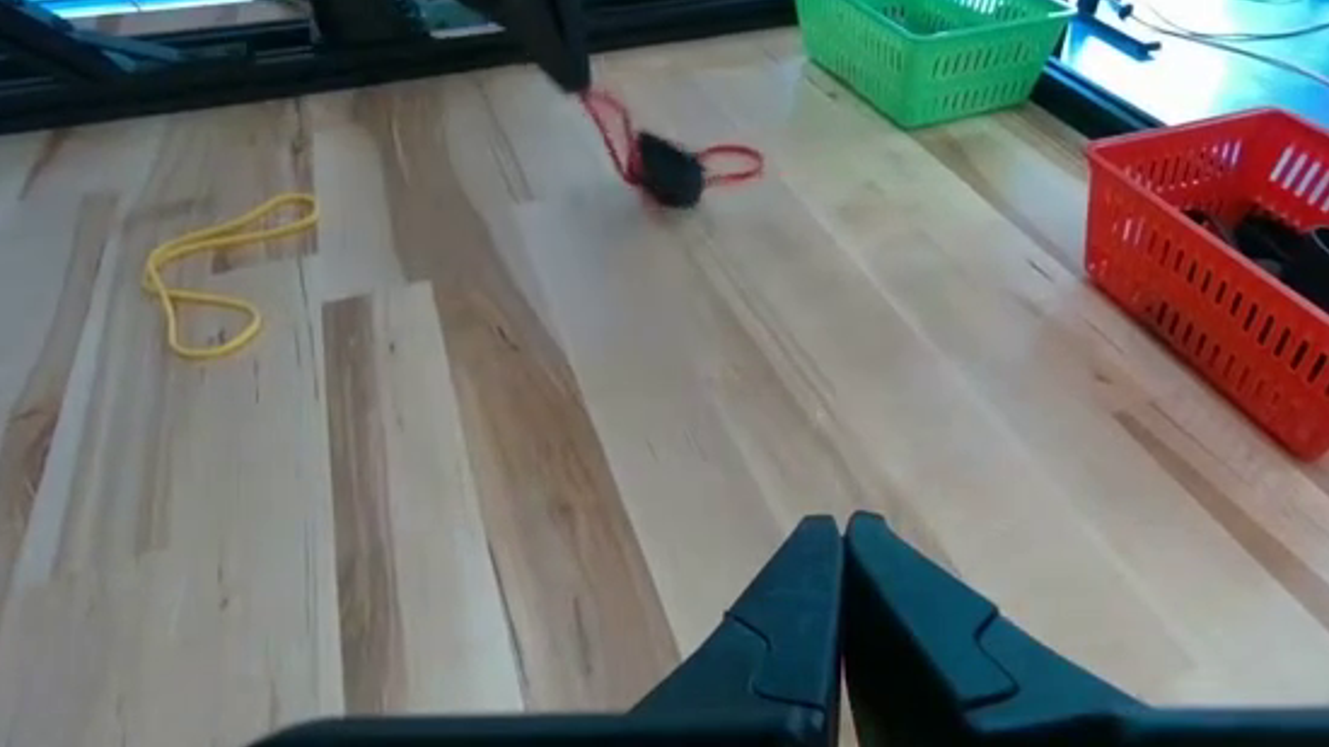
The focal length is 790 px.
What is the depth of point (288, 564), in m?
0.237
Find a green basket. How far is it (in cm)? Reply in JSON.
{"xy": [938, 42], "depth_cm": 40.5}
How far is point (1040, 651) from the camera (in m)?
0.066
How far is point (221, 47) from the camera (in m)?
0.456
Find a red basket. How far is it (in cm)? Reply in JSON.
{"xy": [1320, 388], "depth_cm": 25.5}
